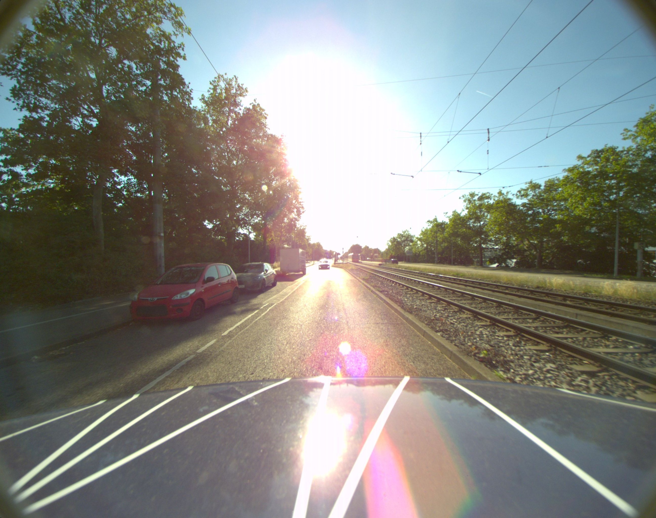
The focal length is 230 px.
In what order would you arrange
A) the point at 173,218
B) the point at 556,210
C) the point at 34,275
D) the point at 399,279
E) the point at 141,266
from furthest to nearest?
the point at 556,210 > the point at 173,218 > the point at 399,279 > the point at 141,266 > the point at 34,275

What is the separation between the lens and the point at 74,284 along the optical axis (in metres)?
7.94

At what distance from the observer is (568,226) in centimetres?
2321

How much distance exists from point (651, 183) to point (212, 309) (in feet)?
105

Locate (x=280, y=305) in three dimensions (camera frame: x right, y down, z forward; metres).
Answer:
(-1.79, 1.63, 8.45)

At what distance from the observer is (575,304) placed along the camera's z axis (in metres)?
7.67

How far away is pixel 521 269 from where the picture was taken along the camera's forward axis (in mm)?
32382

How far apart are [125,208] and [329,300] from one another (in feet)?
45.7

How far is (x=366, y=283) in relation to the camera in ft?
45.6

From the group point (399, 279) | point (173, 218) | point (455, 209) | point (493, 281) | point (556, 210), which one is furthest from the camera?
point (455, 209)

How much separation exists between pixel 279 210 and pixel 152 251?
18.5 m

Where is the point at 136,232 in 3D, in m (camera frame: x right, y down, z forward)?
(-12.34, -1.87, 14.76)

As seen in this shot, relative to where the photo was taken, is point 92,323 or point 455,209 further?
point 455,209

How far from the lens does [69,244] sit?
332 inches

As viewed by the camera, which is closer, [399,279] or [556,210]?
[399,279]

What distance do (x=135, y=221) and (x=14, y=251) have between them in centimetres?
736

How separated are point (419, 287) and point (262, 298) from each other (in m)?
8.00

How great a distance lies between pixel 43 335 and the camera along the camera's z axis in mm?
5191

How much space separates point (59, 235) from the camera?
27.3ft

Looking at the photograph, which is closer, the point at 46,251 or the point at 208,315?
the point at 208,315

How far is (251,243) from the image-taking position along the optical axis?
2899 centimetres

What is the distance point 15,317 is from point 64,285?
1488 mm

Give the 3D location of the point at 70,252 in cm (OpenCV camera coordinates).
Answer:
(-973, -33, 866)
